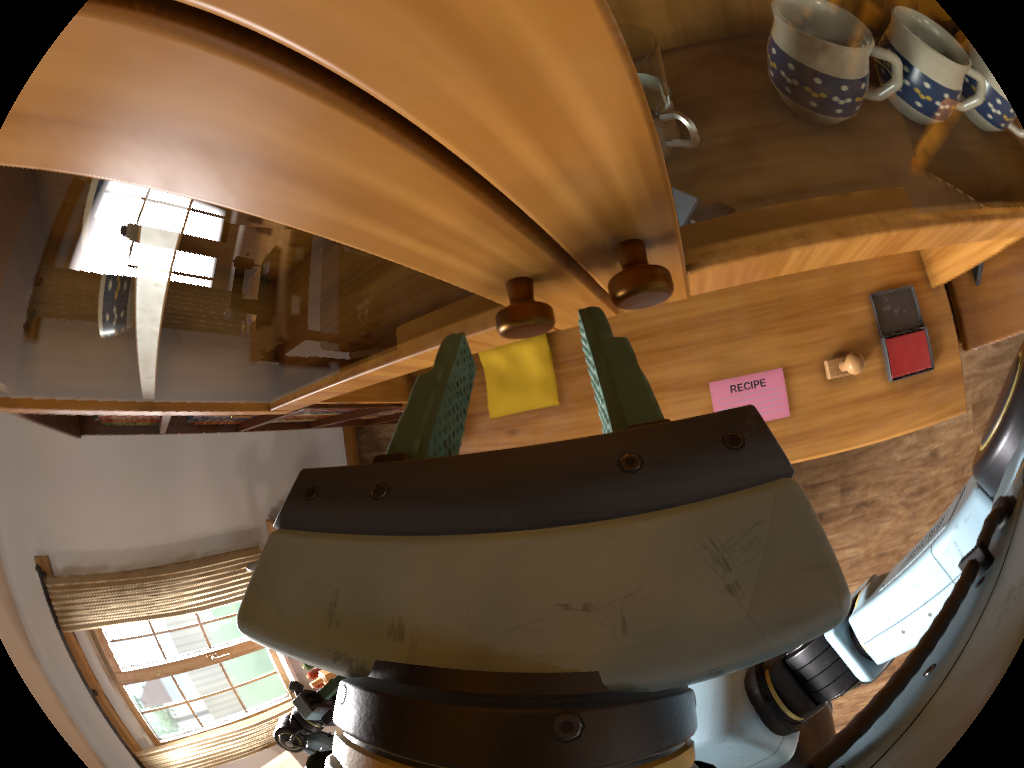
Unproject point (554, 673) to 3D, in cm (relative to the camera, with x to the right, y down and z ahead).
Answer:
(0.5, 3.4, 3.1)

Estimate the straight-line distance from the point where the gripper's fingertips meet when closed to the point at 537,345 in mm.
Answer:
473

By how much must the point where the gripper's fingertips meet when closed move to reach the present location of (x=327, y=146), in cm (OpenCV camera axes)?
(-4.9, -3.6, -9.2)

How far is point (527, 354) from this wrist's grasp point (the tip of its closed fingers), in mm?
486

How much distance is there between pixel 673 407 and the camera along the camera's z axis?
0.510 meters

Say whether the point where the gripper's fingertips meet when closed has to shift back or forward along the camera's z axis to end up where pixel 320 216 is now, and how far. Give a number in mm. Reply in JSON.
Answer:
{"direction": "back", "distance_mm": 67}

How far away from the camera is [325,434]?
206.2cm

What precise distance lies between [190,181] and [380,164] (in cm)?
5.3

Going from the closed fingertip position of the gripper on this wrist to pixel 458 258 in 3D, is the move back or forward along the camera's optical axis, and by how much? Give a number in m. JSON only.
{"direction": "back", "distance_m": 0.021}

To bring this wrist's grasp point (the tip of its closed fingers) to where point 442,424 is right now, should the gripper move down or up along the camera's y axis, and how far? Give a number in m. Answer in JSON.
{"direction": "down", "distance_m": 0.033}

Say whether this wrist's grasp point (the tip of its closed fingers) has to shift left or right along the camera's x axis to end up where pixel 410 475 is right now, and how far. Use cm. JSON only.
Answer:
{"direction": "left", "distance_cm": 2.7}

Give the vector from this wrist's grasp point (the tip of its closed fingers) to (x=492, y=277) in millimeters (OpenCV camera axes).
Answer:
(-15, -29, 2)

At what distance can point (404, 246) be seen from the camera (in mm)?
113

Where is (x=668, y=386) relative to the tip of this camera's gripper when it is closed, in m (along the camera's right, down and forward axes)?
(0.246, 0.024, 0.364)

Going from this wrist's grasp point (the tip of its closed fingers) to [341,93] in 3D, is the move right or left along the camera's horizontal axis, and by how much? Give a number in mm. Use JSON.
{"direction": "left", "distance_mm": 41}

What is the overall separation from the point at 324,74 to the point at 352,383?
0.350m

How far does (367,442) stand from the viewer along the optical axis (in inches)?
86.28

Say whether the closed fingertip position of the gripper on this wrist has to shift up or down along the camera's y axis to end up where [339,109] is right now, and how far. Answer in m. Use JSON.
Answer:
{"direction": "up", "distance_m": 0.038}

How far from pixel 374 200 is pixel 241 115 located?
0.156 ft

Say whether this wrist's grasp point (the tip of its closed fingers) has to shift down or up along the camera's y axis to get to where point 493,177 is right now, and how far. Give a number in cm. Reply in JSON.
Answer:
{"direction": "up", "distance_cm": 3.8}
